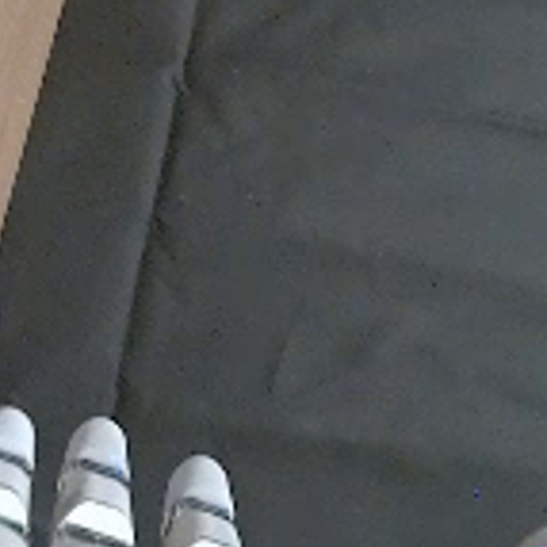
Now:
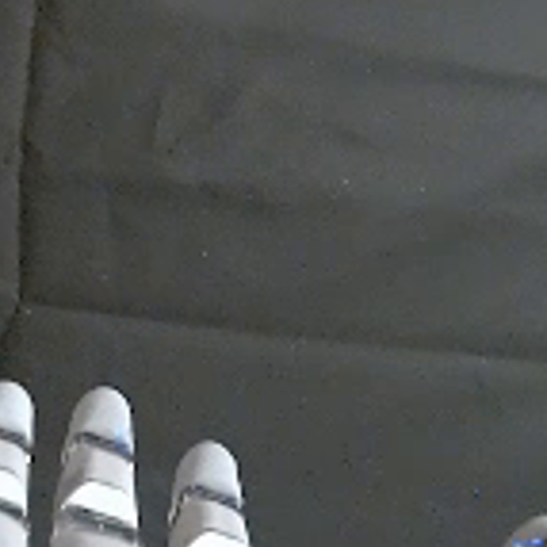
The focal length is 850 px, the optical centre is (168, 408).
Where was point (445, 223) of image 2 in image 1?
out of view
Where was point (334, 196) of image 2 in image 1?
[499, 466]
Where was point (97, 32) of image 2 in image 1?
[216, 262]
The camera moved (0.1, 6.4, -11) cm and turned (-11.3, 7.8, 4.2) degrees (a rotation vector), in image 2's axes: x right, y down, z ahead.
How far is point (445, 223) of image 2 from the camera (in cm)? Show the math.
In image 1: out of view, so can't triangulate
Estimated depth ~ 65.4 cm
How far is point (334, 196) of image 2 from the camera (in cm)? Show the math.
In image 1: (499, 466)
Lens distortion: small, but non-square pixels can throw off triangulation
Estimated depth ~ 63.3 cm
